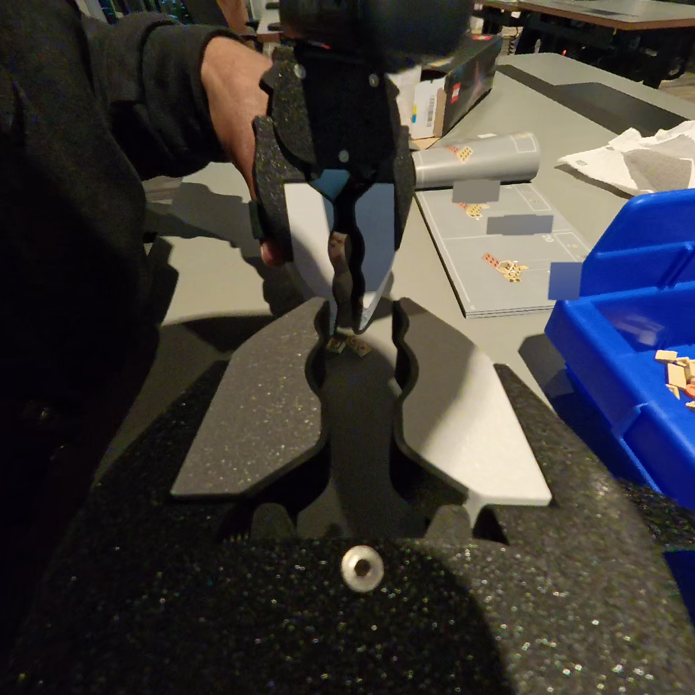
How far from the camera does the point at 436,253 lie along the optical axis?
29.2cm

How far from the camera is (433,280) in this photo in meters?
0.268

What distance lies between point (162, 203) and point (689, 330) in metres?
0.464

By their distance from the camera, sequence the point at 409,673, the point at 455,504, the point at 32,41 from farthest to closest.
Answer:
the point at 32,41 → the point at 455,504 → the point at 409,673

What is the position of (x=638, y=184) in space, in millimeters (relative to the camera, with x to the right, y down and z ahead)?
(290, -163, 327)

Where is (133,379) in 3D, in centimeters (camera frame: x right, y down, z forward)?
(-13.2, 1.8, 22.5)

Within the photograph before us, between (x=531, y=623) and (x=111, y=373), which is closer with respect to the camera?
(x=531, y=623)

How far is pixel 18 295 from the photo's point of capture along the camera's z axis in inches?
5.97

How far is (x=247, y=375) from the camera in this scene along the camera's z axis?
9.0 cm

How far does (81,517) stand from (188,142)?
0.254 metres

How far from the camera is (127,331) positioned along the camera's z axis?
0.235m

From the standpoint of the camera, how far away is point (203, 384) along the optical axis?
0.088 metres

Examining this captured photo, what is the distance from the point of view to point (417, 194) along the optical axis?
34.7 cm

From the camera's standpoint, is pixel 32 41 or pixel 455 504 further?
pixel 32 41

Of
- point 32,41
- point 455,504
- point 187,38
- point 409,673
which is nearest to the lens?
point 409,673

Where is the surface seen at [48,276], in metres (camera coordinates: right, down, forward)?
(-0.136, -0.033, 0.164)

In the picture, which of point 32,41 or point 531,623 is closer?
point 531,623

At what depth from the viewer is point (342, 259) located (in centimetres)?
29.0

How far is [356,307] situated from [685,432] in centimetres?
16.4

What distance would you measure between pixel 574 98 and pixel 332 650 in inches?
30.25

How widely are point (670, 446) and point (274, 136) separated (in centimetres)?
21.9

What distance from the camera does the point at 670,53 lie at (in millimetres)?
1842

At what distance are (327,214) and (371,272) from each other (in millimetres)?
44
